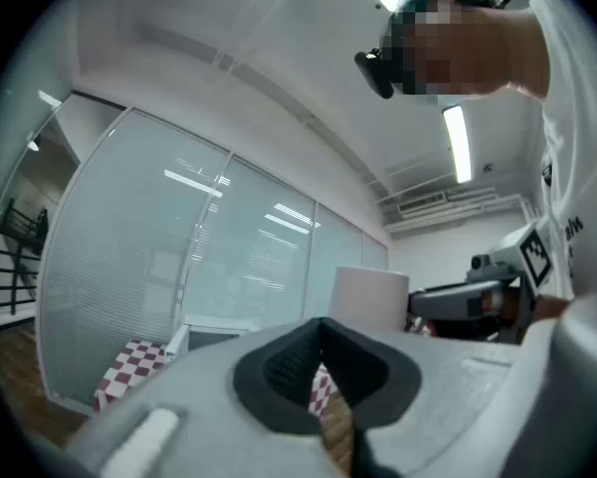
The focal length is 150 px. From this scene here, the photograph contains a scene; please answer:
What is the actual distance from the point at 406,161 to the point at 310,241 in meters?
2.491

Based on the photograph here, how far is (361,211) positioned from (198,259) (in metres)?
2.812

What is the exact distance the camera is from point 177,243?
1.093 m

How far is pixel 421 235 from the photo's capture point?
10.348ft

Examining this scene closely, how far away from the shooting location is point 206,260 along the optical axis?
122.5cm

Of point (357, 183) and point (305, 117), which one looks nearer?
point (305, 117)

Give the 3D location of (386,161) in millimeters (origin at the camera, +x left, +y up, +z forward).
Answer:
(-1686, 1511, 2560)

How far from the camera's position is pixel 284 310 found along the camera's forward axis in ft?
5.126

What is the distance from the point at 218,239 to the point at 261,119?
1732 mm

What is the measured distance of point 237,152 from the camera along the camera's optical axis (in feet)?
5.106

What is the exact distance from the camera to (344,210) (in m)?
2.587

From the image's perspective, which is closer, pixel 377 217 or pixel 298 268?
pixel 298 268

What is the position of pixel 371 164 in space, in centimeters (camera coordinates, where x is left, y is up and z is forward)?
(-138.9, 144.5, 265.1)

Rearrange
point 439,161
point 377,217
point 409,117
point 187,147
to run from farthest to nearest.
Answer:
point 377,217, point 439,161, point 409,117, point 187,147

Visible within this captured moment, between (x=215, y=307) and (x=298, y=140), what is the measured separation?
245.6 cm

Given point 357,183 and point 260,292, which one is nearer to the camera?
point 260,292

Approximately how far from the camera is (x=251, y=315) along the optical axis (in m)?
1.352

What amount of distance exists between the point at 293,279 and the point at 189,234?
3.699ft

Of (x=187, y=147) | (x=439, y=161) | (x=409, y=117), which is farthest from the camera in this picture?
(x=439, y=161)

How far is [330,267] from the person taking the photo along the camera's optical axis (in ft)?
6.919

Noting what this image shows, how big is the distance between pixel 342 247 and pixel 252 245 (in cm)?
143.3

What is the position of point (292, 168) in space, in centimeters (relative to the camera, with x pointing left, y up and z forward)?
(9.2, 97.1, 202.2)

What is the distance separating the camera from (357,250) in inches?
102.27
